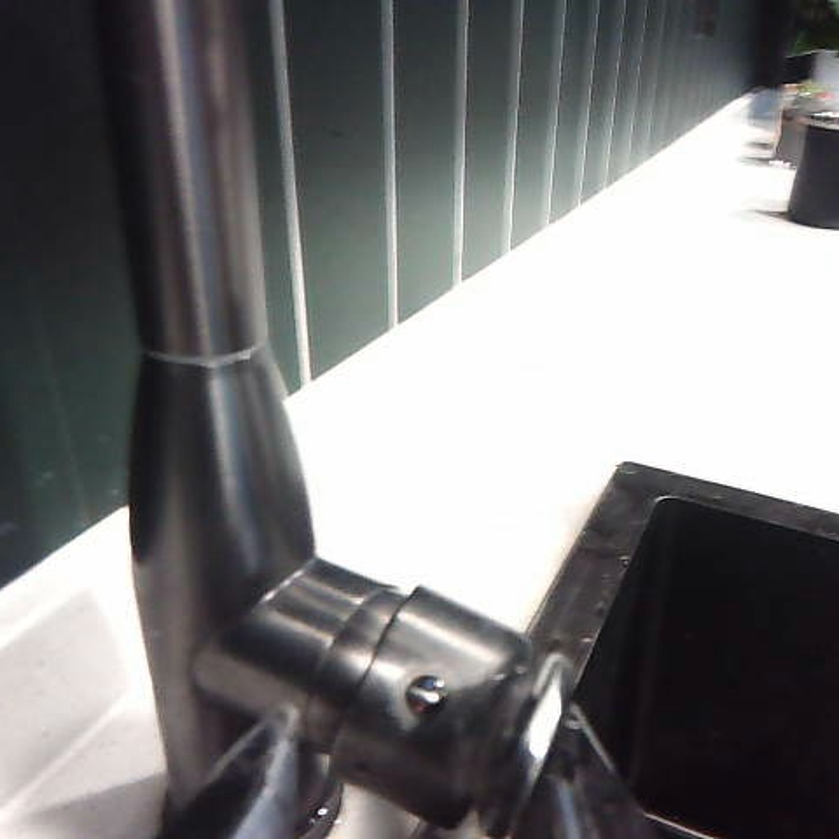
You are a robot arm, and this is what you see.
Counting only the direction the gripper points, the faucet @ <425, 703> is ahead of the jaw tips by 1.8 inches.
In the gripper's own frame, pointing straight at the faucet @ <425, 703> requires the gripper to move down.
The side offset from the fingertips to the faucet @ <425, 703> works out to 0.3 inches left.
